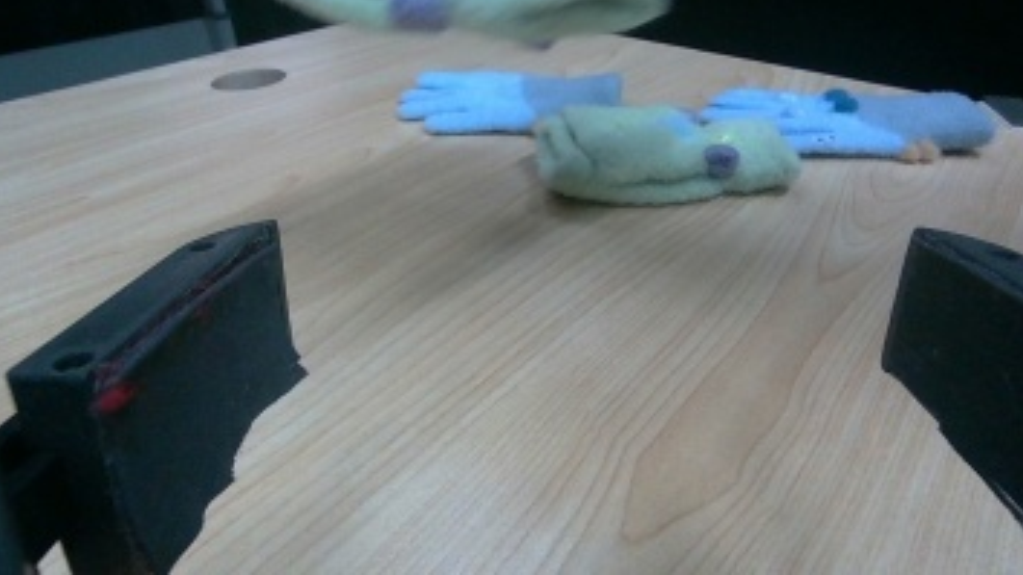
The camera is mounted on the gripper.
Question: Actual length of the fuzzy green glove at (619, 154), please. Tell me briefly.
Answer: It's about 0.115 metres long.

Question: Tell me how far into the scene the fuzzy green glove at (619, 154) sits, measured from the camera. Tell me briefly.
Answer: About 0.263 metres.

